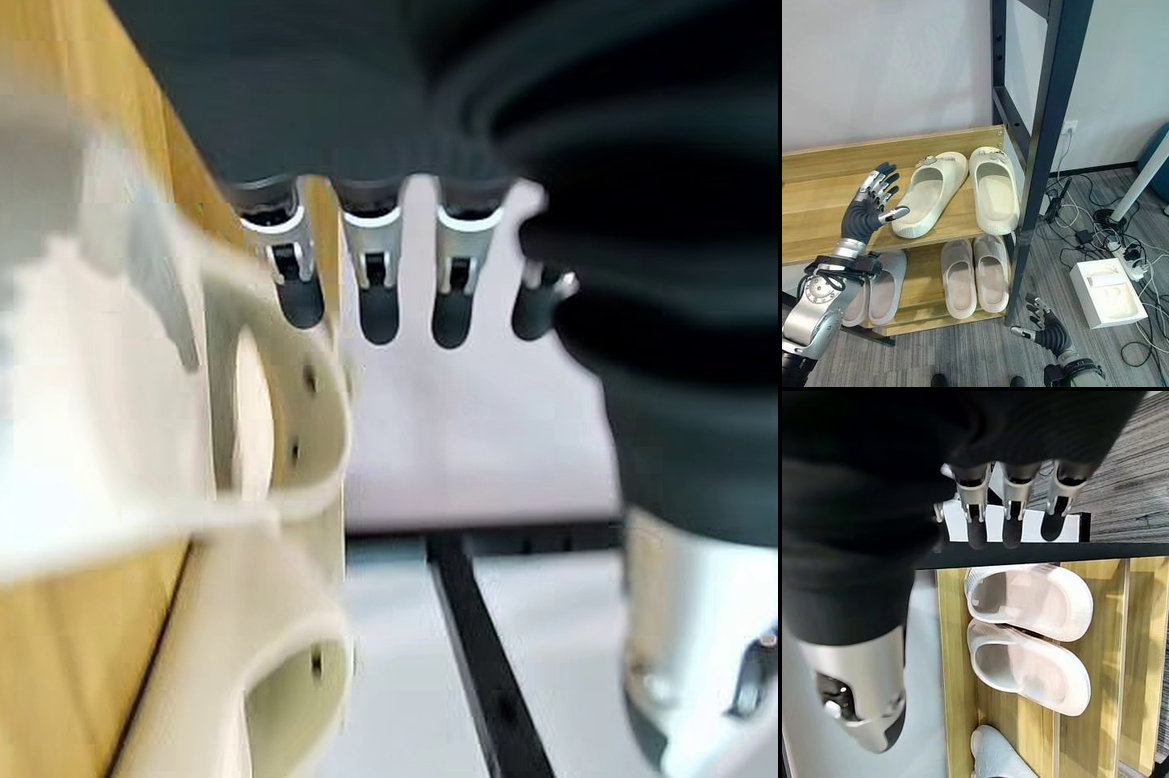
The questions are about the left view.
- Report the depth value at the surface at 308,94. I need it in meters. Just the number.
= 0.065
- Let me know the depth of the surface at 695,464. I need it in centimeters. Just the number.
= 5.8
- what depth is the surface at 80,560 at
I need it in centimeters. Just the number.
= 15.6
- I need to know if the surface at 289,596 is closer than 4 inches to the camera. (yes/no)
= No.
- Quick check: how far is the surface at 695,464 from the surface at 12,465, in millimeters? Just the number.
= 134
